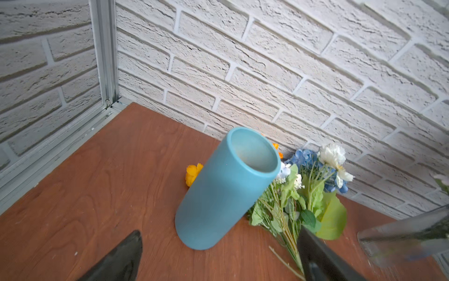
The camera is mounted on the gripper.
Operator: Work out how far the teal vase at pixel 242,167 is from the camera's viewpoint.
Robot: The teal vase at pixel 242,167 sits about 16 cm away.
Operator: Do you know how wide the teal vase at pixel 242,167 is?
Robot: Just about 8 cm.
